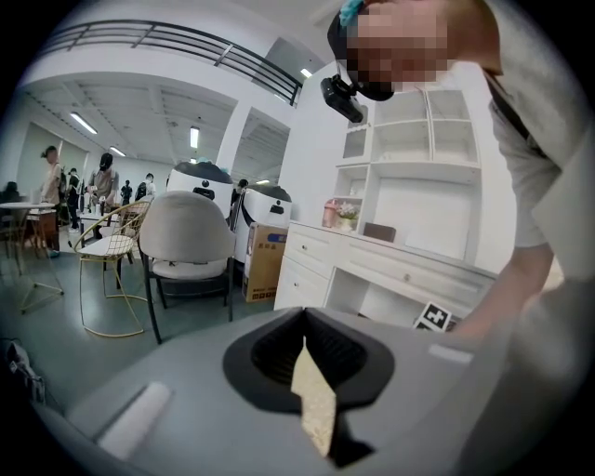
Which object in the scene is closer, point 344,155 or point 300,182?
point 344,155

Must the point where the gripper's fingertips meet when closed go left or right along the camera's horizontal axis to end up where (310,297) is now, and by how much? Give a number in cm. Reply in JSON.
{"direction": "right", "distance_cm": 4.9}

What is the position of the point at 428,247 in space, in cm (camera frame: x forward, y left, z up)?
(75.1, -85.8, -6.7)

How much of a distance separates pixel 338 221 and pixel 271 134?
2.60 metres

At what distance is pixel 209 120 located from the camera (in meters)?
2.05

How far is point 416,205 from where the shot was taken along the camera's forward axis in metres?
0.83

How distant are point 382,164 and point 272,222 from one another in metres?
1.11

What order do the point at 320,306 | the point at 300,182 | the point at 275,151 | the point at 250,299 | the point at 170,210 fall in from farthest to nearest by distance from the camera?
the point at 275,151
the point at 300,182
the point at 250,299
the point at 320,306
the point at 170,210

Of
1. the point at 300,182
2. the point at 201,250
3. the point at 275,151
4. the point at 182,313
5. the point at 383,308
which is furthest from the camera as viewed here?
the point at 275,151

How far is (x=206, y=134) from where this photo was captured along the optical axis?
255.6cm

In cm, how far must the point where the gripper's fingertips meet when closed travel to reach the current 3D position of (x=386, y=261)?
45.9

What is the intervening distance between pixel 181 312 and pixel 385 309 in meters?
1.52

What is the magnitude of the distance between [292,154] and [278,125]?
0.68m

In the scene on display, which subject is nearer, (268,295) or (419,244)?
(419,244)

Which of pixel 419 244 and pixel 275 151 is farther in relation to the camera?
pixel 275 151

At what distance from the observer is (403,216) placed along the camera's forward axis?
2.948ft

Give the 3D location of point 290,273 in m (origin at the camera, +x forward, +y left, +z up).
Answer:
(0.844, 0.059, -0.221)

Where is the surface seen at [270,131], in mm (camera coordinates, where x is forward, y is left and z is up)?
(2354, 591, 2096)

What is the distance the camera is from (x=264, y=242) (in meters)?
1.09

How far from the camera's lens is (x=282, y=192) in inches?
57.50

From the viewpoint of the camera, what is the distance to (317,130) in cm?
160.3

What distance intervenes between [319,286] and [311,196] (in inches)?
47.12

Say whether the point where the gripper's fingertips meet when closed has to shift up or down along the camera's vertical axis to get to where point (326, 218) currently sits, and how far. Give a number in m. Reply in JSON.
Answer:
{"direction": "up", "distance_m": 0.180}

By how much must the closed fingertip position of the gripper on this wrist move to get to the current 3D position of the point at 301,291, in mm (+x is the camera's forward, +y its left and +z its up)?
(652, -1, -249)

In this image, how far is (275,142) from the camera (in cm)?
277.9

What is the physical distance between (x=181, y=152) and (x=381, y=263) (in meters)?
6.07

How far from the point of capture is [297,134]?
1.90 m
